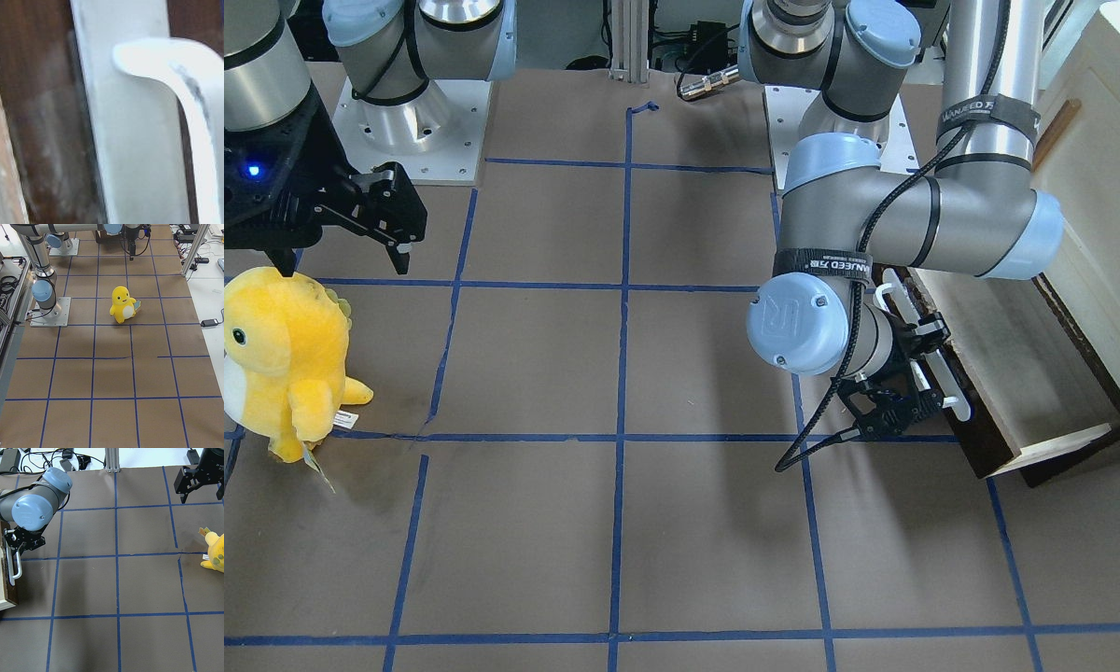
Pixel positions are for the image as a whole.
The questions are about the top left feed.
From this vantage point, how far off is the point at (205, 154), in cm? 11.9
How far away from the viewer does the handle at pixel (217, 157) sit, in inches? 4.7
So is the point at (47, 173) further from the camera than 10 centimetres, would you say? Yes
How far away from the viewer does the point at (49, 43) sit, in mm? 131
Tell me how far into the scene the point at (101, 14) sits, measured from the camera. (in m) 0.131
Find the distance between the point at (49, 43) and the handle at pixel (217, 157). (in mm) 50
